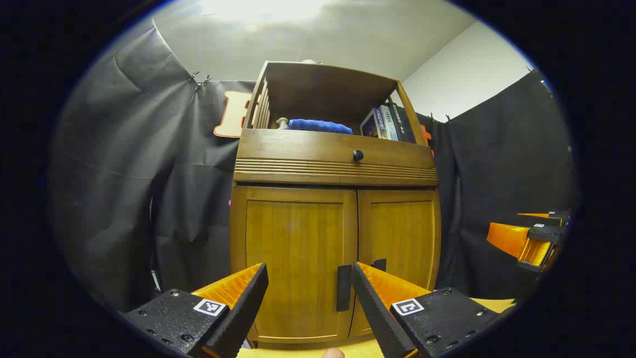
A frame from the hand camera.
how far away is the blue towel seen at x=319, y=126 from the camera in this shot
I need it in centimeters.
44.9 centimeters.

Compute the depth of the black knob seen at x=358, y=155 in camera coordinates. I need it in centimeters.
39.1 centimeters.

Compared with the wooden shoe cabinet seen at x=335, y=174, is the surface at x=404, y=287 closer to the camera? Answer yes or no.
Yes.

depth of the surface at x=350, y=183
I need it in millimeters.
388 millimeters.

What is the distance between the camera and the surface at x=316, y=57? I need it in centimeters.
154.2 centimeters.

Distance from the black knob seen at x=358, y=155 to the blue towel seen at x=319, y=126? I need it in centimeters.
14.2 centimeters.

